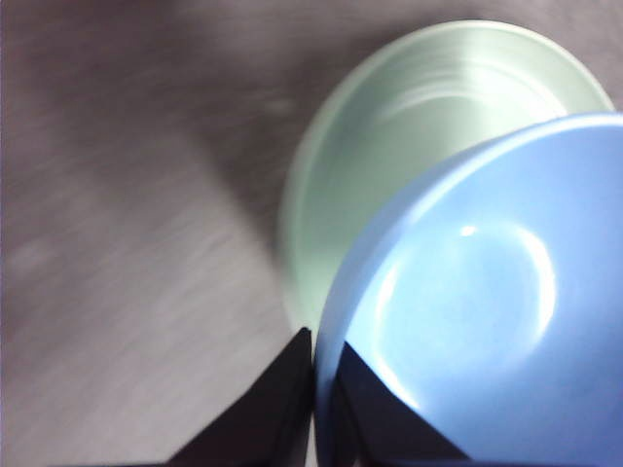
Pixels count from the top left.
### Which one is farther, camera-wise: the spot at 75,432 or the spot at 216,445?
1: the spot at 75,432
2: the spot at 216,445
1

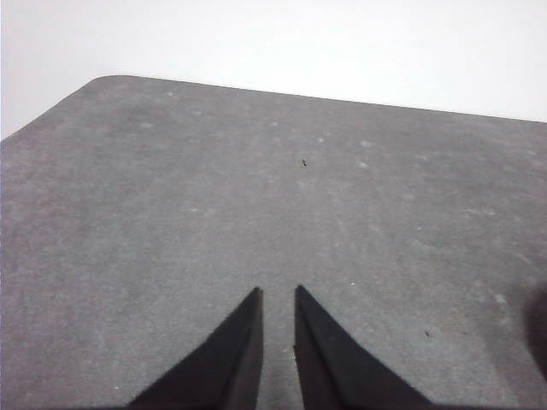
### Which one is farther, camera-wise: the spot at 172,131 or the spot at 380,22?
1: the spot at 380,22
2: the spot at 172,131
1

